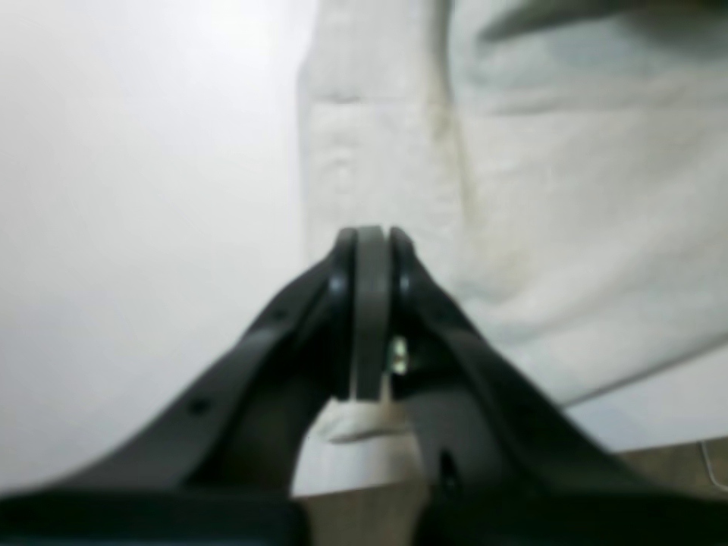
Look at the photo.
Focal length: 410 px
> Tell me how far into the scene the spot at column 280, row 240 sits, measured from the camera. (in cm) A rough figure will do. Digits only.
15
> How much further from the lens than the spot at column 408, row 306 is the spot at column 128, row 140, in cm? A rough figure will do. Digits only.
5
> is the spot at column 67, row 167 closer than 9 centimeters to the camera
No
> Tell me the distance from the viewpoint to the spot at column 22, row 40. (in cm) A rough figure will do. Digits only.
14
